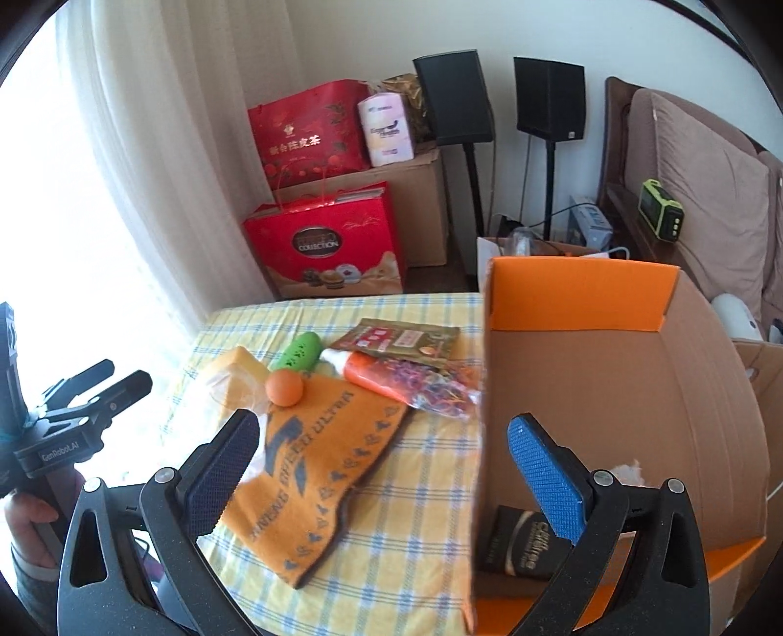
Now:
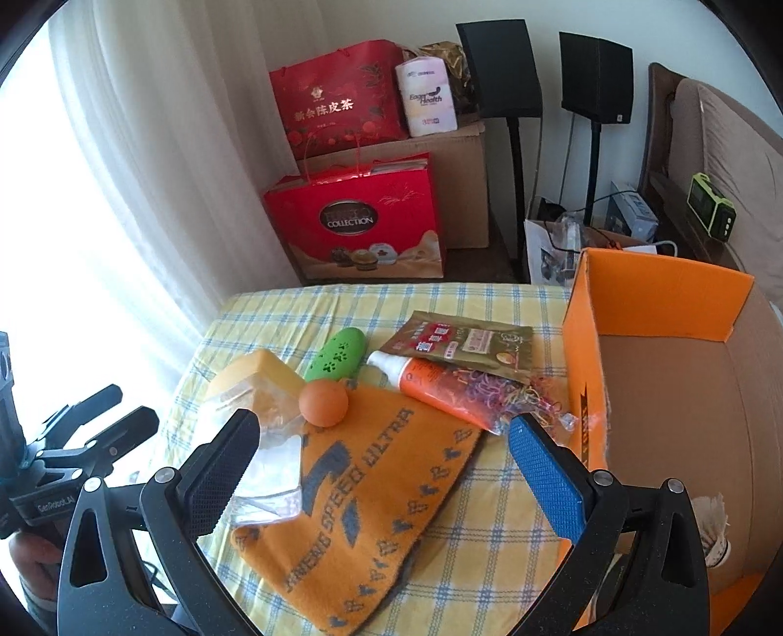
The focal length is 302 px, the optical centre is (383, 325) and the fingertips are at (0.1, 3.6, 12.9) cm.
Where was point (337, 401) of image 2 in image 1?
[294, 386]
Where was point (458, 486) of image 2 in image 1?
[389, 452]
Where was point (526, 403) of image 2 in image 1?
[442, 383]
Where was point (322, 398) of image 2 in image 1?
[283, 384]
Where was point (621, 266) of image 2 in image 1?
[528, 269]
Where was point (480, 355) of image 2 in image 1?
[407, 348]
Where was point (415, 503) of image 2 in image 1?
[350, 460]
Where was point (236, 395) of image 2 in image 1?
[216, 380]
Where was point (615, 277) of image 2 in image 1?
[522, 279]
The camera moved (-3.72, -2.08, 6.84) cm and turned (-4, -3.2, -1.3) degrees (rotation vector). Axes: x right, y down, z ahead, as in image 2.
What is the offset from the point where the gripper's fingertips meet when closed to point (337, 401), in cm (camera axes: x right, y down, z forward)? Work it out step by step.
Same point in image 1: (294, 386)
Lens distortion: small
Without the rotation = (294, 386) rotated by (4, 3.2, 1.3) degrees = (312, 362)
Disparity in y = 362 - 401 = -39 px
Pixels from centre = 362 - 325 = 37 px
Depth = (focal length * move down - pixels from centre * move ahead) / disparity = (302 * (-2.08) - 37 * 6.84) / (-39) = (-628.16 - 253.08) / (-39) = -881.24 / (-39) = 22.6 cm
Right of the camera ~ -3.6 cm
Down from the camera ~ 5.9 cm
Offset = (right, down, depth) - fingertips = (-3.6, 5.9, 22.6) - (0.1, 3.6, 12.9) = (-3.7, 2.3, 9.7) cm
Would closing now pinch that exact spot? no
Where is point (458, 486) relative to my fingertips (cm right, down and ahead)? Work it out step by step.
Same point in image 1: (389, 452)
Lens distortion: too large to triangulate
Depth by eye ~ 19.3 cm
Right of the camera ~ 5.5 cm
Down from the camera ~ 11.8 cm
Offset = (right, down, depth) - fingertips = (5.5, 11.8, 19.3) - (0.1, 3.6, 12.9) = (5.4, 8.2, 6.4) cm
Would closing now pinch that exact spot? no
